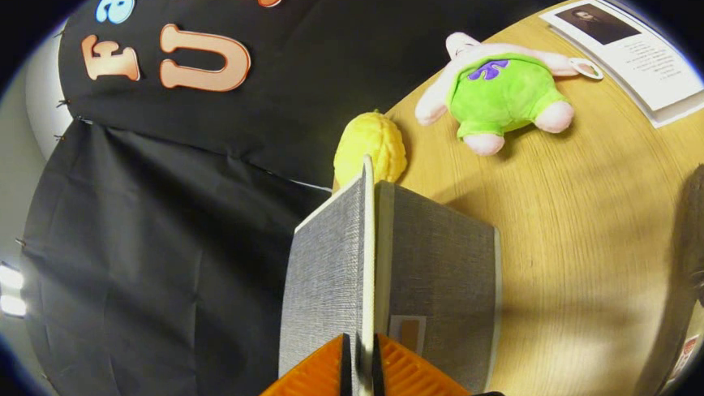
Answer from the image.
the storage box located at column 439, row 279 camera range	193 millimetres.
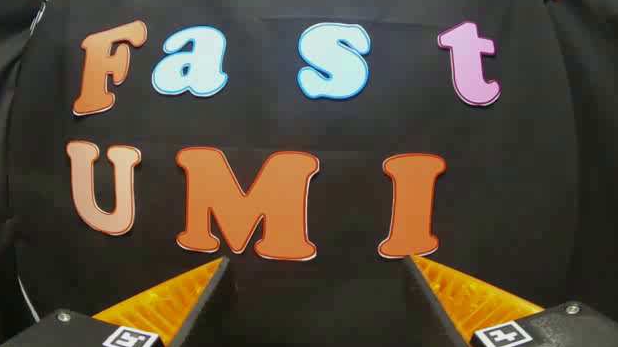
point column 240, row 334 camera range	821 millimetres.
